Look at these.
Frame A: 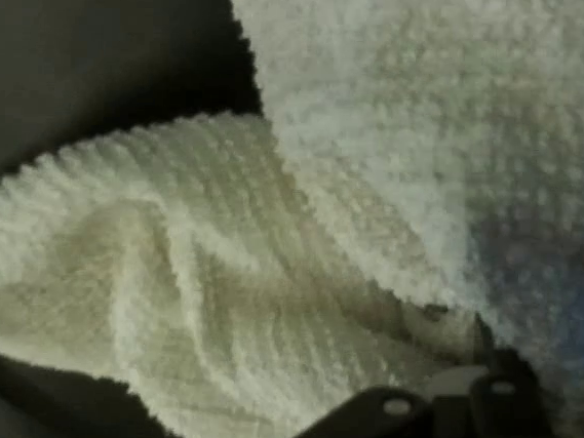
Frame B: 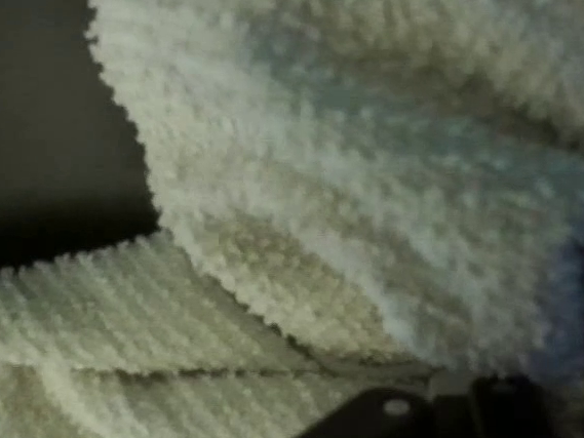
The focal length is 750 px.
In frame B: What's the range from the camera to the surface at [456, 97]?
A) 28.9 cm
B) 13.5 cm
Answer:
B
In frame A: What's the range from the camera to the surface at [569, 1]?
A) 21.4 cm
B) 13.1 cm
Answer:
B
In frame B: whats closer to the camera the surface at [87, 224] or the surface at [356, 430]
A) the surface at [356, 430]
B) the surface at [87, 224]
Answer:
A
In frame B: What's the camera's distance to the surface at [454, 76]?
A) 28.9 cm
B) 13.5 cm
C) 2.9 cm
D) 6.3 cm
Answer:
B
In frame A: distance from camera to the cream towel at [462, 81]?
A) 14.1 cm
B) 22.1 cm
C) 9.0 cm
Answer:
A
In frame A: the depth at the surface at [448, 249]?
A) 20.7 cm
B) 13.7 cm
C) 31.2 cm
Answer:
B
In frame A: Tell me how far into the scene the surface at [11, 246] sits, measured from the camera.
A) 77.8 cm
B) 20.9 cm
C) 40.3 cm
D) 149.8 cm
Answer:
B
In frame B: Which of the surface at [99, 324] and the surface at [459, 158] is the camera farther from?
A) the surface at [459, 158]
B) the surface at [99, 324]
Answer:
B
